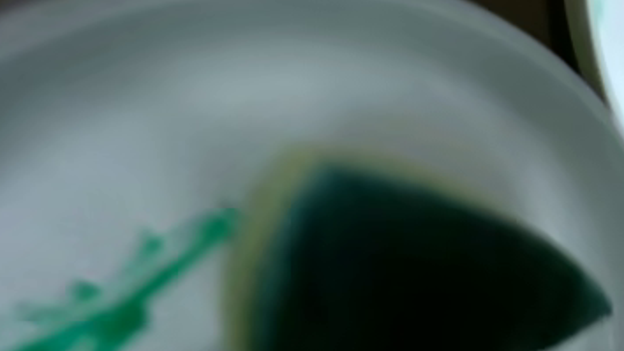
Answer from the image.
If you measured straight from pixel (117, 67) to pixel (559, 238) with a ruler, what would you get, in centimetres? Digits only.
10.3

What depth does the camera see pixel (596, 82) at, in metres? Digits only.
0.126

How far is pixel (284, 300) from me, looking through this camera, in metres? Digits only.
0.120

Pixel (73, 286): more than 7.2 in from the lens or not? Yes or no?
No

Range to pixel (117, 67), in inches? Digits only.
4.2

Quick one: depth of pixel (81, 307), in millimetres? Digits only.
110

